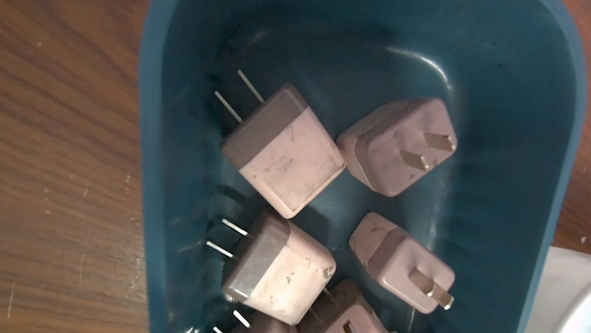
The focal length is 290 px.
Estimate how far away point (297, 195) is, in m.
0.13
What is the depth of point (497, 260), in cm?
15.2
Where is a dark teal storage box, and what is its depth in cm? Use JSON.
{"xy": [346, 4], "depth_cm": 12.4}
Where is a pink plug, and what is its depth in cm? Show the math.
Position in the image: (401, 264)
Endpoints: (356, 228), (451, 304)
Span in the image = sqrt((451 - 356)^2 + (304 - 228)^2) = 122 px
True span: about 5.9 cm
Depth = focal length * true span / span in the image = 290 * 5.9 / 122 = 14.0 cm
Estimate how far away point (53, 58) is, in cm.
12.0
